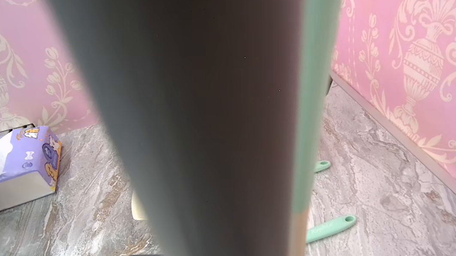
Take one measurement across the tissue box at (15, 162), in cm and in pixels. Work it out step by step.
Actual span ≈ 12.0 cm
Edge pixels: (6, 135), (28, 201)
Apparent span = √((28 − 6)² + (201 − 135)²) = 70 px
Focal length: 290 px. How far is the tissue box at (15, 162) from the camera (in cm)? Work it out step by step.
Distance from the camera = focal length × actual span ÷ apparent span = 290 × 12.0 ÷ 70 = 49.7 cm
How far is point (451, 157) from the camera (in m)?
0.466
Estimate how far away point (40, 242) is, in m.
0.437
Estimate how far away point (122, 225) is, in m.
0.446
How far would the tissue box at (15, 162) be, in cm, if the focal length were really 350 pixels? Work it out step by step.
Distance from the camera = focal length × actual span ÷ apparent span = 350 × 12.0 ÷ 70 = 60.0 cm
